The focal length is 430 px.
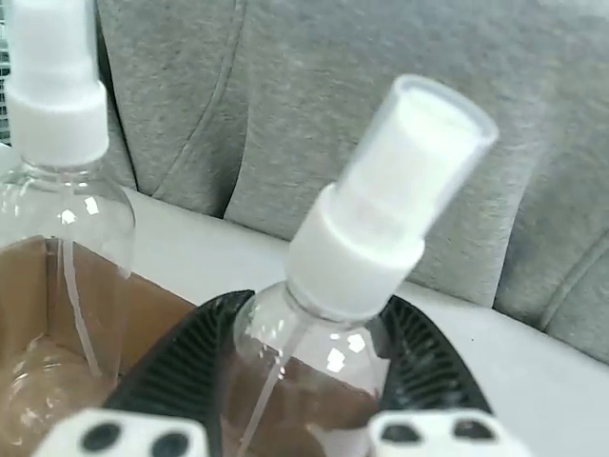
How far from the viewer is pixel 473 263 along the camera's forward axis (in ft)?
0.966

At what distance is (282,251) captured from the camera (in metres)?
0.325

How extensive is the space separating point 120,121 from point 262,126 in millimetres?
119

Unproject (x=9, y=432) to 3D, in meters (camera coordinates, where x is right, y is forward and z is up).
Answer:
(-0.108, 0.150, -0.072)

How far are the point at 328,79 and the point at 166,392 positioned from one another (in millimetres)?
192

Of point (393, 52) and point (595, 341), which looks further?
point (595, 341)

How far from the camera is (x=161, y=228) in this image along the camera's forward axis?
11.93 inches

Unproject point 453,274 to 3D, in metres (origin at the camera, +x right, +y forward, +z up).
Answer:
(0.099, 0.306, -0.033)

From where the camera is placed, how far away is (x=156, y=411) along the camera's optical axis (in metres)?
0.081

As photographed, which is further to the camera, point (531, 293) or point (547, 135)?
point (531, 293)

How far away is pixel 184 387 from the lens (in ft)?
0.288

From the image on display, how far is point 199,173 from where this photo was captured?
320 millimetres

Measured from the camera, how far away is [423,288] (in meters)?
0.330

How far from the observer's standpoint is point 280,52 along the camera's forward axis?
23.3cm

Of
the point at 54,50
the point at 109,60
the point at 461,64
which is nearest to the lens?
the point at 54,50

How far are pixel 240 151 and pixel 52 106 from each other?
19.3cm

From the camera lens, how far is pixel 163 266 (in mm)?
267

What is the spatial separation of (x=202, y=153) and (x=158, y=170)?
0.043 metres

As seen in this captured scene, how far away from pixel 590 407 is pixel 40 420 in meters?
0.301

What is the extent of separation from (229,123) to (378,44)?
0.373 feet

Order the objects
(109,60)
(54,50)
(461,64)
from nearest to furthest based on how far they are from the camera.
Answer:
(54,50) < (461,64) < (109,60)

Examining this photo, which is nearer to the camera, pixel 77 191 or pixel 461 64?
pixel 77 191

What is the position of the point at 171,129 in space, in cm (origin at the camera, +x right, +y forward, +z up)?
(-9.9, 30.0, 6.9)
